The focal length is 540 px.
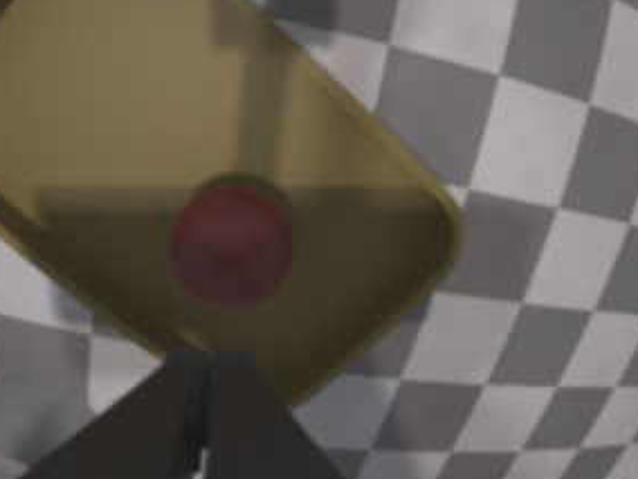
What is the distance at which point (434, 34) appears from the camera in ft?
0.572

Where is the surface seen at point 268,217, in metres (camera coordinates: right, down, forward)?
(-0.015, -0.007, 0.158)

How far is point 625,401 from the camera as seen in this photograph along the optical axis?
0.873 feet

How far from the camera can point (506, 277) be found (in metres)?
0.218

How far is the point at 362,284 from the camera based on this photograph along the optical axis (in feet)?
0.672

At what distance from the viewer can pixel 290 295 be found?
0.664 feet

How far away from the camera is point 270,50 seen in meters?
0.166

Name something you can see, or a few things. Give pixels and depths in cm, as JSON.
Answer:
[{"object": "ball", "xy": [232, 246], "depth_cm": 15.0}, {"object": "tray", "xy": [165, 115], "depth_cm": 16.9}]

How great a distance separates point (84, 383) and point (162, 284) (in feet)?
0.213

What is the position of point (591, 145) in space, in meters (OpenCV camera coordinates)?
(0.113, -0.036, 0.200)

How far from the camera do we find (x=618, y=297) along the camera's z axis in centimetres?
23.4

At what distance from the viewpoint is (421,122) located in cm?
18.6
